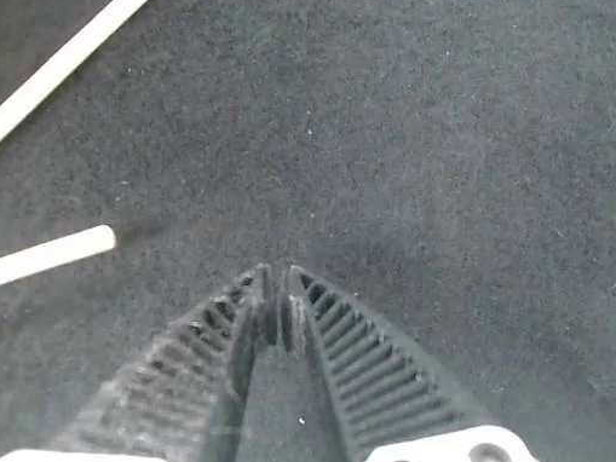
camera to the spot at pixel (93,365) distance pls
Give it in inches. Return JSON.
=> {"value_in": 5.9}
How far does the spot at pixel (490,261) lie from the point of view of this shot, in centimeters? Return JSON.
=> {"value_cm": 16.3}
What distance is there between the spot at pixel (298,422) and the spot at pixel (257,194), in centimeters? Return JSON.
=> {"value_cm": 6.6}
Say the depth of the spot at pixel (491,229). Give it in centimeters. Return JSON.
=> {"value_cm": 16.4}
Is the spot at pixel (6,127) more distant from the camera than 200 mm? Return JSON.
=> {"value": false}
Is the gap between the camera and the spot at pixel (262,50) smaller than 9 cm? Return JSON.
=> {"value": false}
